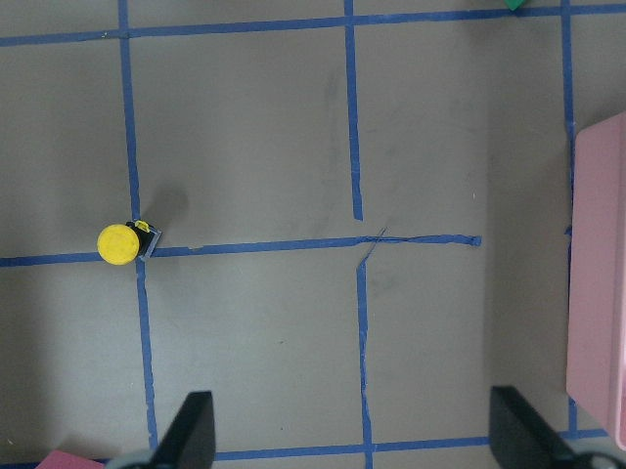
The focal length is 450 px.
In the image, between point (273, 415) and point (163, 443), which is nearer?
point (163, 443)

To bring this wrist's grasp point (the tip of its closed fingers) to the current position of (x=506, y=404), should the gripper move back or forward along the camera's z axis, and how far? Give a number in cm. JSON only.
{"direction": "back", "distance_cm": 2.8}

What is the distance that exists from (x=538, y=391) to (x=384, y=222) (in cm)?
26.3

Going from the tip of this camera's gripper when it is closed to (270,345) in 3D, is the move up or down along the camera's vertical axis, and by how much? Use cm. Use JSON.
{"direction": "down", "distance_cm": 6.5}

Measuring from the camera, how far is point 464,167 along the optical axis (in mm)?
501

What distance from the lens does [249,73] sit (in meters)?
0.491

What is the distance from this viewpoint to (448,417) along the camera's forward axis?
517mm

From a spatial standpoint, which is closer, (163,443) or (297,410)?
(163,443)

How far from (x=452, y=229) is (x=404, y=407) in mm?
210

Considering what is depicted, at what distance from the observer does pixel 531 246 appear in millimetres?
507

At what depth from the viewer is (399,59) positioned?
1.615ft

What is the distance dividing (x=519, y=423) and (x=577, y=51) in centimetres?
50.7

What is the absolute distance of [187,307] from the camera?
506 millimetres

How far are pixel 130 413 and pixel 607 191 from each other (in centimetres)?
55.3

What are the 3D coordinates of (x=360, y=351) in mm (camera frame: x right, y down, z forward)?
(52, 130, 511)

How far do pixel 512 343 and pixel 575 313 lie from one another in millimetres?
75

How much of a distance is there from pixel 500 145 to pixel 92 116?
0.446 meters

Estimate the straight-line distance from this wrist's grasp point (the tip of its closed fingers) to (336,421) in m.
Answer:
0.387

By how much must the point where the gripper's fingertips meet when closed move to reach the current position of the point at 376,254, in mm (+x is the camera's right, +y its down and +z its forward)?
(56, -38, 345)

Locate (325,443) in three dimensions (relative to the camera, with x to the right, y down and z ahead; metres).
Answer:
(0.012, 0.236, 0.517)

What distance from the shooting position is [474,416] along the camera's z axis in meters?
0.517

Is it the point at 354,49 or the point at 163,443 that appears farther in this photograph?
the point at 354,49

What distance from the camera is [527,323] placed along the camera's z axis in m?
0.512

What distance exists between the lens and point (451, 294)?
509mm

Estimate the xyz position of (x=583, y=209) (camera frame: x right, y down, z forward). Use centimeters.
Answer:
(28.7, -2.9, 48.4)
